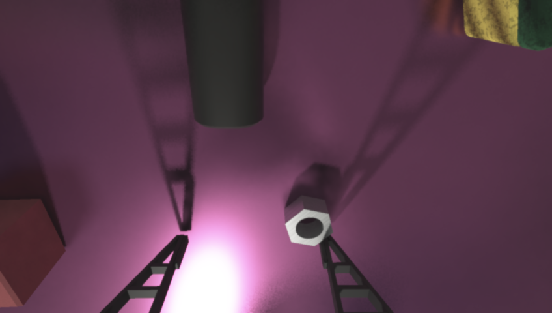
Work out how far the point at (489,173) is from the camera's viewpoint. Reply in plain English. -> Along the camera's viewing axis, the point at (489,173) is 13.2 centimeters out.
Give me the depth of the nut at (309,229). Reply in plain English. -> The nut at (309,229) lies at roughly 13.9 centimeters from the camera.
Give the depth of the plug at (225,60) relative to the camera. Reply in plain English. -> As far as I can tell, the plug at (225,60) is 8.6 centimeters from the camera.
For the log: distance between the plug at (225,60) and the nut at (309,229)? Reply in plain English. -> Between the plug at (225,60) and the nut at (309,229), the distance is 8.7 centimeters.
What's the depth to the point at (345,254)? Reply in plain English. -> From the lens, the point at (345,254) is about 12.9 centimeters away.
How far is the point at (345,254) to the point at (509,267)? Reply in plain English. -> As the crow flies, the point at (345,254) to the point at (509,267) is 10.5 centimeters.
